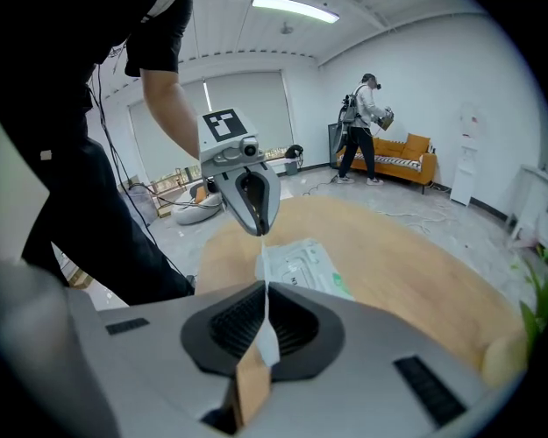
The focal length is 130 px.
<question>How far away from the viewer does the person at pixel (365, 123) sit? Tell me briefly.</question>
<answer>It's roughly 1.31m from the lens.</answer>
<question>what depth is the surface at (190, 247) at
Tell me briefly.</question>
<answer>Around 1.22m.</answer>
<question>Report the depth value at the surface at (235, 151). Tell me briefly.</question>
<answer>0.18m, roughly.</answer>
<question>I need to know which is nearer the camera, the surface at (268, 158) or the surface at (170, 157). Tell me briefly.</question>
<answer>The surface at (170, 157).</answer>
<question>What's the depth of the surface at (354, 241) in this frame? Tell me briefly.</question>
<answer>Roughly 0.26m.</answer>
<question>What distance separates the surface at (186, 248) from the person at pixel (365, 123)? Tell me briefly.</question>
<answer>Around 2.63m, point to point.</answer>
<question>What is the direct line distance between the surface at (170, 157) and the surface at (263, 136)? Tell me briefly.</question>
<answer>Somewhere around 2.09m.</answer>
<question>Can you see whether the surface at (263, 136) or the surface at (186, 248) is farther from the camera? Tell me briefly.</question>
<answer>Looks like the surface at (263, 136).</answer>
